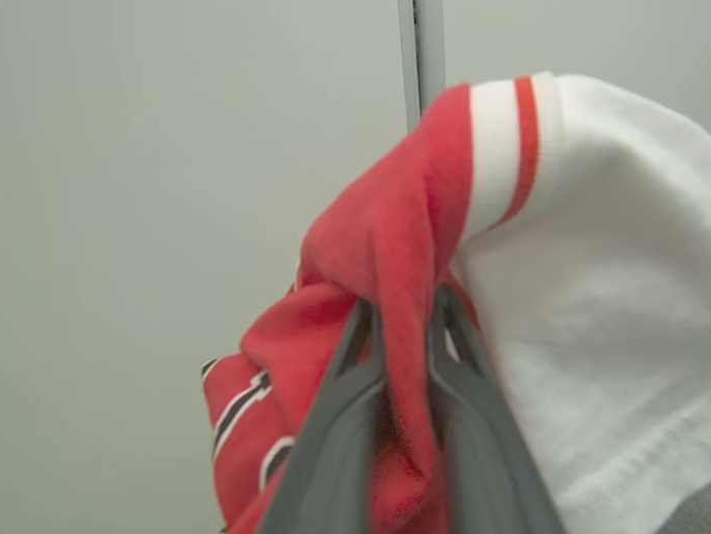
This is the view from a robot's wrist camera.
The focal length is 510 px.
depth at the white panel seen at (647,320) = 0.101 m
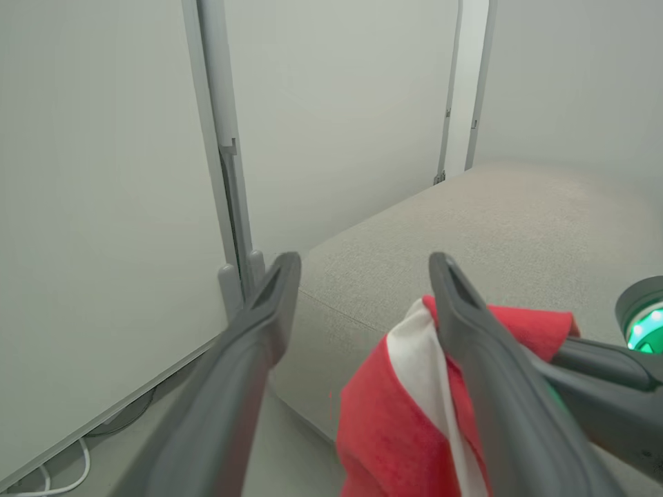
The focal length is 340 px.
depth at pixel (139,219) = 0.615 m
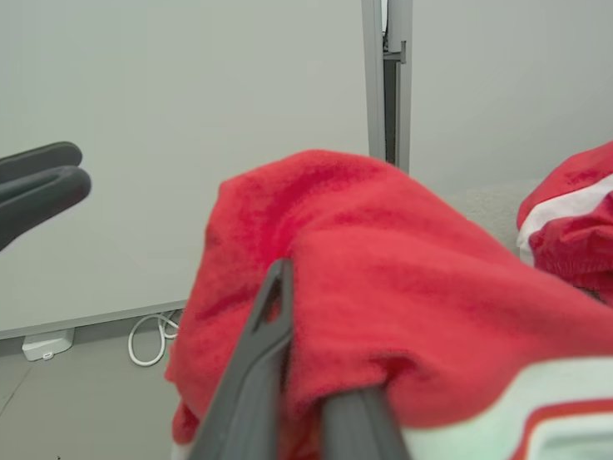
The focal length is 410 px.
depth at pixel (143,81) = 0.651 m
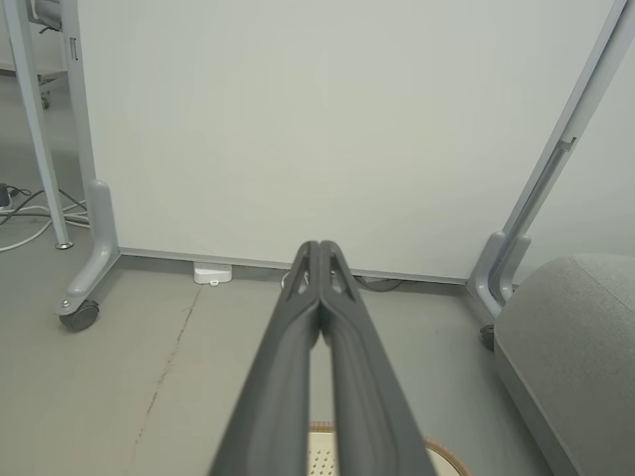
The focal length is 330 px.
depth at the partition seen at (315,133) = 0.672 m
